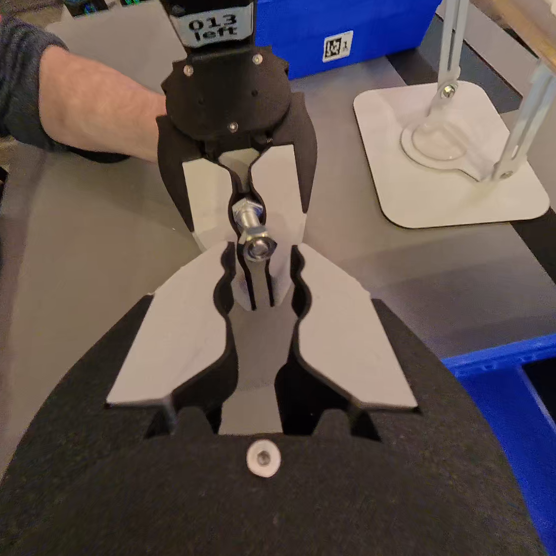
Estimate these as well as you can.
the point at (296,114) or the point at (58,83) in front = point at (296,114)
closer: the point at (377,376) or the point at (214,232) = point at (377,376)
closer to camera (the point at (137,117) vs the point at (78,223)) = point at (137,117)
